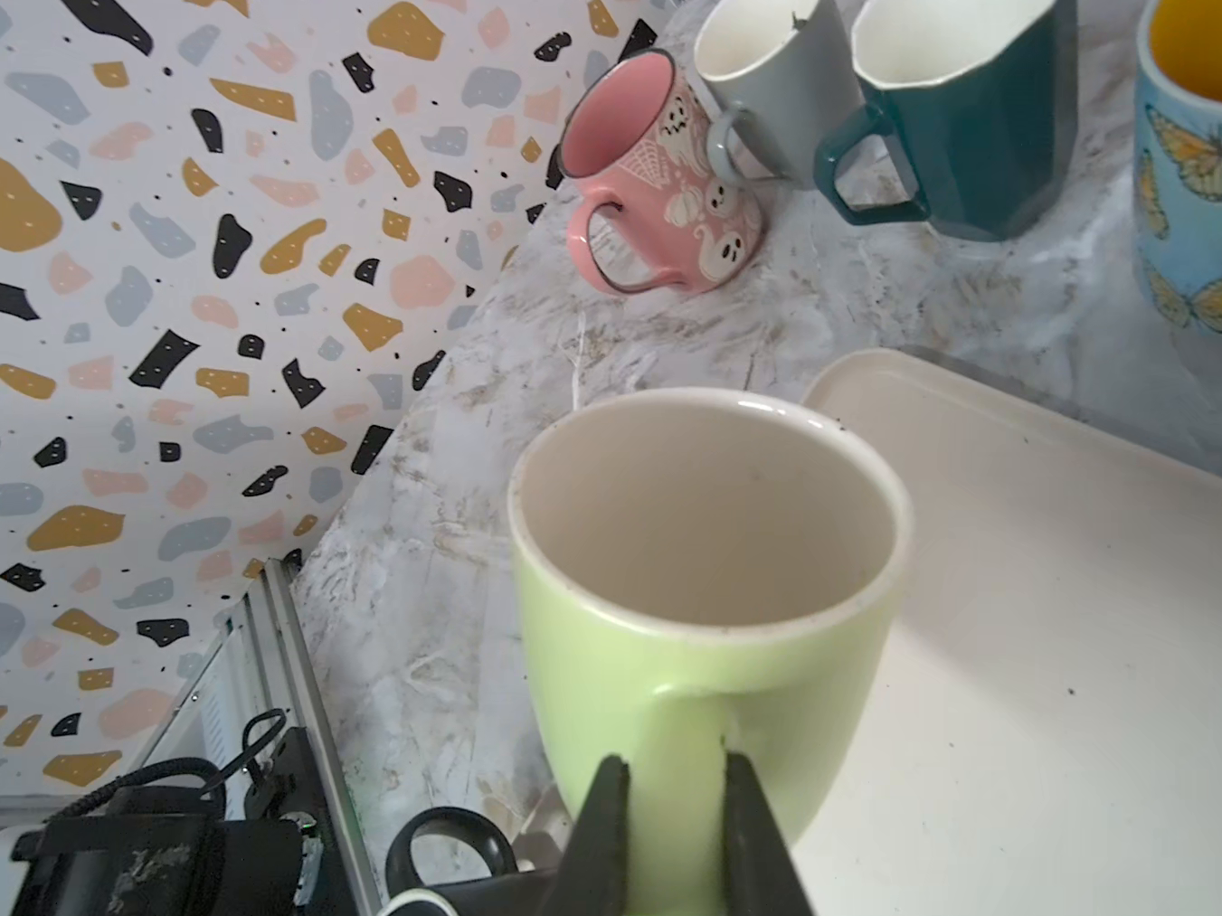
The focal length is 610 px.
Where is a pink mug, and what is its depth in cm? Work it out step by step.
Location: (684, 216)
Opposite edges: (567, 233), (705, 153)
Span in pixels = sqrt((705 - 567)^2 + (233 - 153)^2) = 160 px
Actual span: about 9.1 cm
Distance = focal length * actual span / span in pixels = 610 * 9.1 / 160 = 34.7 cm
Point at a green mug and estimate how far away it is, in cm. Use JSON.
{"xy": [968, 28], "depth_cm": 28.2}
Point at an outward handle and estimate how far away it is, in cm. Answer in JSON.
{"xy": [600, 198], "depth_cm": 34.4}
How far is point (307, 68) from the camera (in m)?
0.516
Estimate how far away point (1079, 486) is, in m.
0.252
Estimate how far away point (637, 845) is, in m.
0.078
